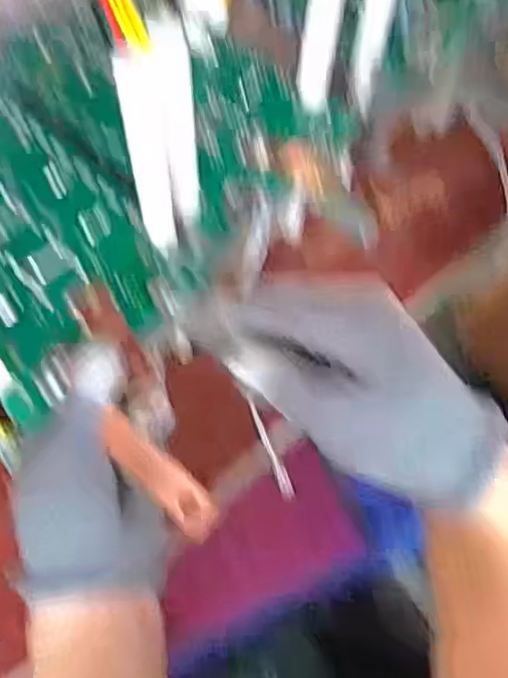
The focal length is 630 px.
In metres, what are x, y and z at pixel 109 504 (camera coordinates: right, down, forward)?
(-0.068, 0.077, 0.305)

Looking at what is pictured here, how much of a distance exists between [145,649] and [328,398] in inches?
5.68

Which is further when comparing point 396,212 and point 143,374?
point 396,212

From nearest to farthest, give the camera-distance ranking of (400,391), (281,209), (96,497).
1. (400,391)
2. (96,497)
3. (281,209)

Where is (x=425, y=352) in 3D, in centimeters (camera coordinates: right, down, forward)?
(7.0, 0.4, 26.8)

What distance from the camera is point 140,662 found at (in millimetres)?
299

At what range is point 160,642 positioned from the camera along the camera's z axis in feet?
1.003

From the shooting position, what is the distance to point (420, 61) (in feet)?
1.508

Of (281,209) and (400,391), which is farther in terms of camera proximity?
(281,209)

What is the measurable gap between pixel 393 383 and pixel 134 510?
0.457ft

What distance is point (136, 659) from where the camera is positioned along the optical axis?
0.978 ft

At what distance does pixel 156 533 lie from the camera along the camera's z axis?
31.5cm

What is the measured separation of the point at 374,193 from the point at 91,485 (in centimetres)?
35.0

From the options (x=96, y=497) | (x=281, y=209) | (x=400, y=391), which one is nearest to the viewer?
(x=400, y=391)

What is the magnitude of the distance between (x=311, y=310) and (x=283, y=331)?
0.015 m

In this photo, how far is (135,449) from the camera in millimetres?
315

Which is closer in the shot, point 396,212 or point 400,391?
point 400,391

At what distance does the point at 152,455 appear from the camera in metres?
0.320

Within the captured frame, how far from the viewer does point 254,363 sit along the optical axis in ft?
0.920

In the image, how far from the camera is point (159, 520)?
317 millimetres

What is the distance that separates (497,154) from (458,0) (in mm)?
139

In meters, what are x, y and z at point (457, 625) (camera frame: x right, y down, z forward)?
(0.090, 0.126, 0.306)

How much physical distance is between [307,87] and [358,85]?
0.078m
